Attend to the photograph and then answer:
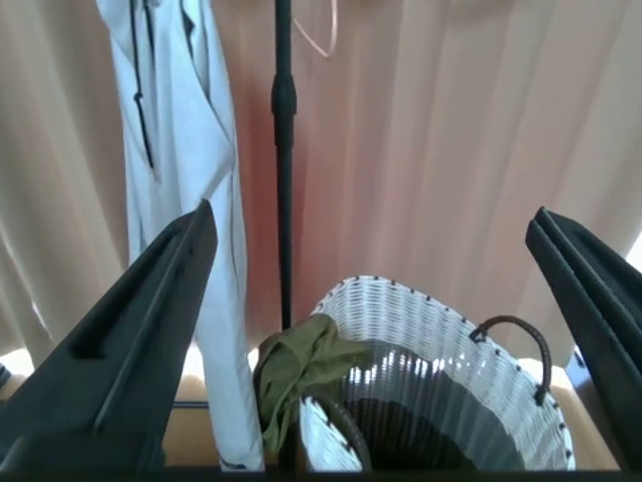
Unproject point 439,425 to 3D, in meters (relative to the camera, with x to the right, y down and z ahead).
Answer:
(0.233, 0.360, 0.832)

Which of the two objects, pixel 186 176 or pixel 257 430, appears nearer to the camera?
pixel 186 176

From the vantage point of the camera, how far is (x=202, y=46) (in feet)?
1.29

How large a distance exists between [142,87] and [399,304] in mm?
581

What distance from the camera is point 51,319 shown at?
106.2 centimetres

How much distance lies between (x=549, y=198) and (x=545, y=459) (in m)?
0.53

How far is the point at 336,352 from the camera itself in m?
0.61

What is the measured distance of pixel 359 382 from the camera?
35.58 inches

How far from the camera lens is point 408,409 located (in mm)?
871

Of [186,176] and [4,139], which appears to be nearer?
[186,176]

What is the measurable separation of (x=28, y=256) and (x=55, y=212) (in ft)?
0.56

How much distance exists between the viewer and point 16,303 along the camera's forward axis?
3.237 ft

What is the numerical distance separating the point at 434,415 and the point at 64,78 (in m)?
0.91

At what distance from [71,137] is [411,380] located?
77.9cm

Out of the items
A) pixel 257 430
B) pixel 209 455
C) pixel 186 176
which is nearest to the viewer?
pixel 186 176

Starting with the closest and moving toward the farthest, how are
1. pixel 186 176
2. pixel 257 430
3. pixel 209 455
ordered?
pixel 186 176 → pixel 257 430 → pixel 209 455

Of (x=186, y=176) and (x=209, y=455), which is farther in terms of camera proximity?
(x=209, y=455)

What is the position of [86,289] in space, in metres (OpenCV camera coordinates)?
(-0.526, 0.110, 0.993)

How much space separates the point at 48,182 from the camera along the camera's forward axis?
820 mm

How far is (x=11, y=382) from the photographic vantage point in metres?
1.08

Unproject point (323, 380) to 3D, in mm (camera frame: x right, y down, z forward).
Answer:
(4, 192, 596)

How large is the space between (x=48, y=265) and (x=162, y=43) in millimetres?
776

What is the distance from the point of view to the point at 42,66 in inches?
28.69
